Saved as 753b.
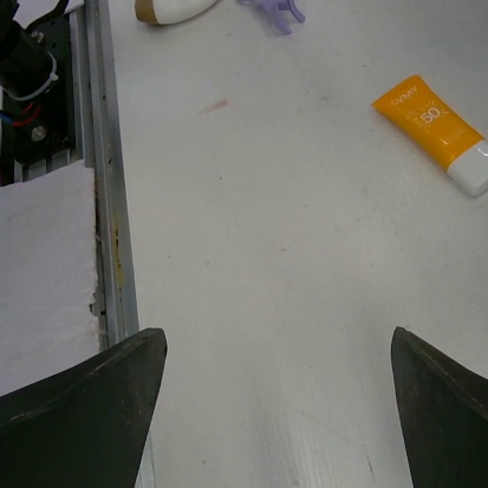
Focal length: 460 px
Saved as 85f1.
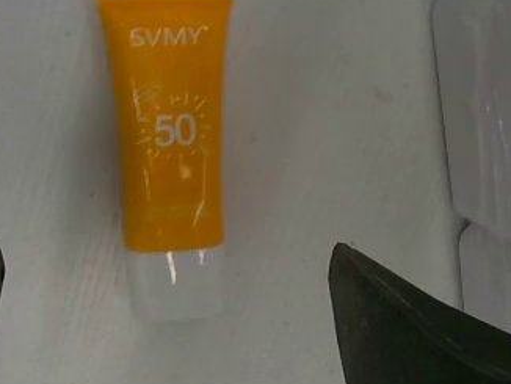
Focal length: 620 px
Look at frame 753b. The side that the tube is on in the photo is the right.
